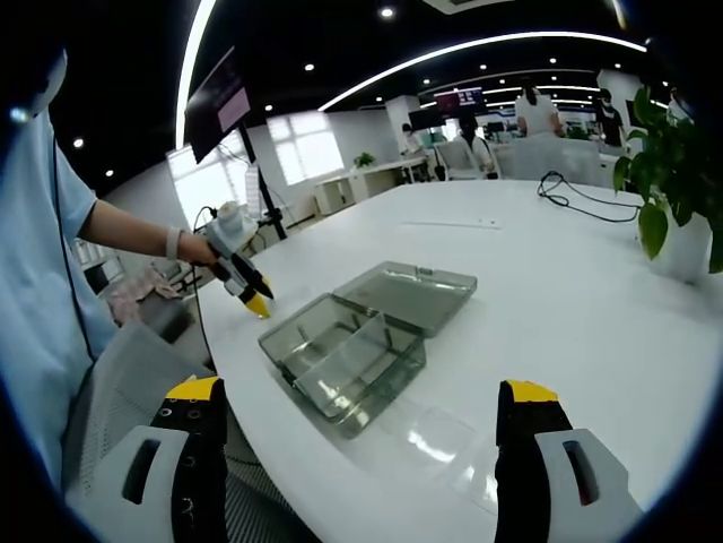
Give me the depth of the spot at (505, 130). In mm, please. approximately 4424 millimetres
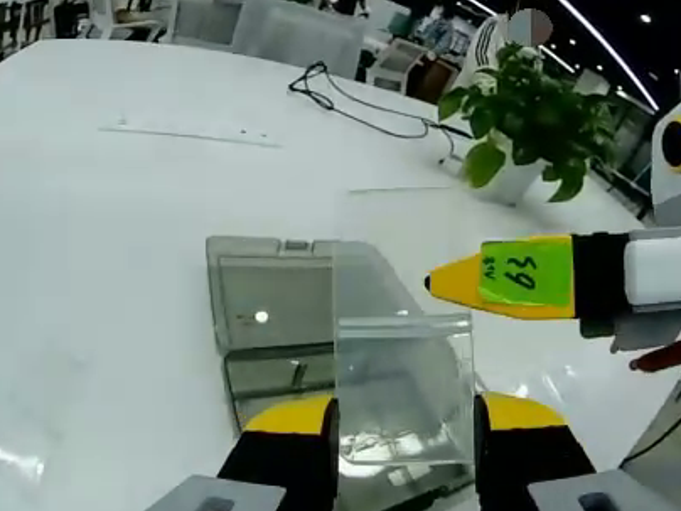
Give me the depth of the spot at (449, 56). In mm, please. approximately 3534 millimetres
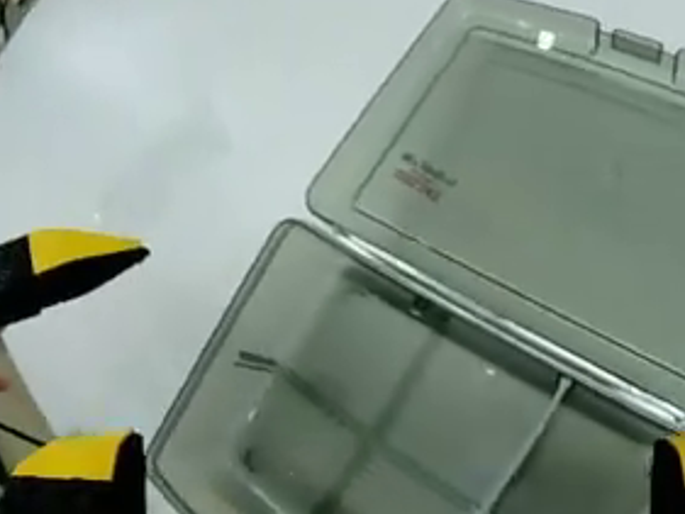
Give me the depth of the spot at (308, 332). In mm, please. approximately 215 millimetres
